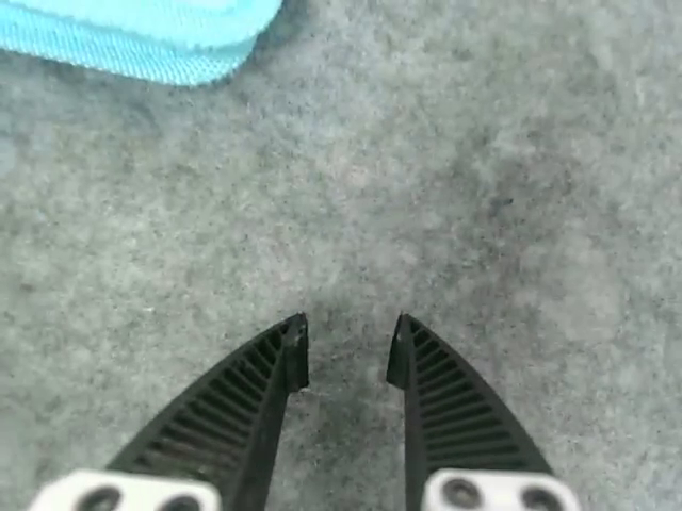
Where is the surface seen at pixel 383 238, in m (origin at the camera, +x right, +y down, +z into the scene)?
(0.009, -0.005, 0.142)

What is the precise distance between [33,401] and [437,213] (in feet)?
0.40

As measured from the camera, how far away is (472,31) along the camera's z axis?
0.15 meters

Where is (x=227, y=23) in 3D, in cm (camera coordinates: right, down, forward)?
(-3.3, -6.2, 12.9)

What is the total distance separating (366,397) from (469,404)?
4.7 cm

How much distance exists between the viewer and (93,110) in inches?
5.14

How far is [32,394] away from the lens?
122mm

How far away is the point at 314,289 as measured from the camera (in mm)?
138

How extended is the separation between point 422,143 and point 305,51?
0.145ft

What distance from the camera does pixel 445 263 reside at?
5.72 inches

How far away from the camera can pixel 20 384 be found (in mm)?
122

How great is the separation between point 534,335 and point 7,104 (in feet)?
0.53

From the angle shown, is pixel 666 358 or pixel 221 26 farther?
pixel 666 358

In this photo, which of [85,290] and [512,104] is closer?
[85,290]

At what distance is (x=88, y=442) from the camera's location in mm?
124

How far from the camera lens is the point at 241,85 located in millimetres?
139

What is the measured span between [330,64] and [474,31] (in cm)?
4.8

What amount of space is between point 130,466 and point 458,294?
0.10 metres

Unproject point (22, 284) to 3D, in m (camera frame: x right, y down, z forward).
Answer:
(-0.085, 0.007, 0.124)

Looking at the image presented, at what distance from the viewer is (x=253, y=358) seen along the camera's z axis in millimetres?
111
